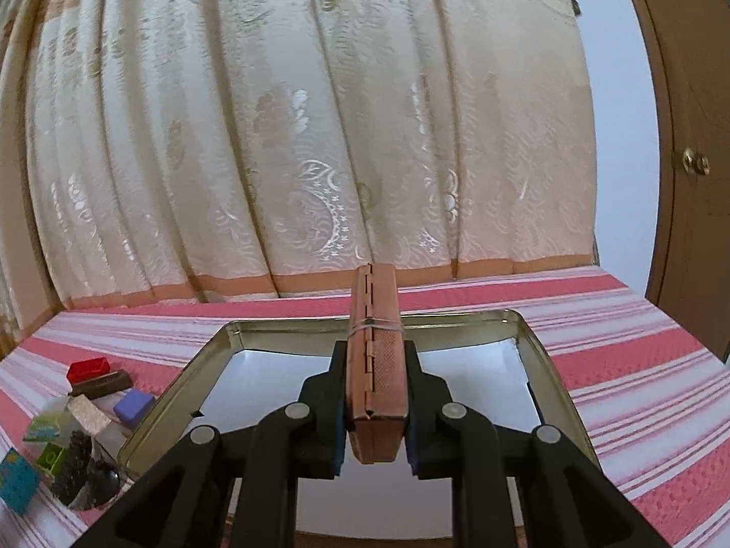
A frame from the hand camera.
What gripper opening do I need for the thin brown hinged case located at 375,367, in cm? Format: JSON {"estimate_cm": 1.8}
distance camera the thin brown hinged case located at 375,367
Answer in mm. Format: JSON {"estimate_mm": 90}
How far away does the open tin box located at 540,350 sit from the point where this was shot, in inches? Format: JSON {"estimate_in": 8.1}
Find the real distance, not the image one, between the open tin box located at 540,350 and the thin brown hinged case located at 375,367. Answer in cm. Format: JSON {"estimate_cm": 17.4}
